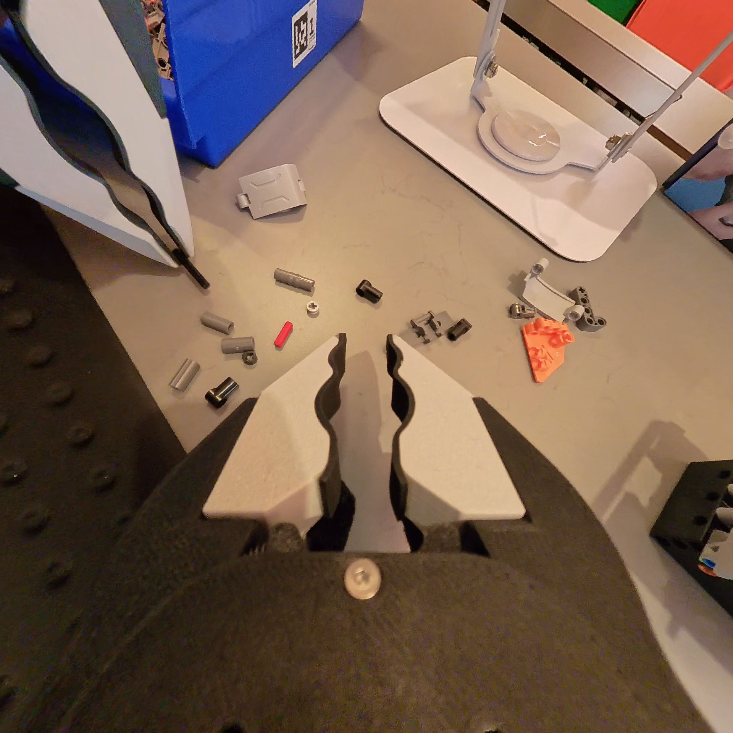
**Distance from camera: which is greater, the spot at pixel (562, 241) or the spot at pixel (686, 496)?**
the spot at pixel (562, 241)

**From where this photo was taken, how far away is the spot at pixel (184, 730)?**
approx. 3.6 centimeters

**The spot at pixel (730, 451) — depth?**
approx. 19.1 centimeters

**For this image, determine the depth of the spot at pixel (376, 148).**
approx. 25.0 centimeters

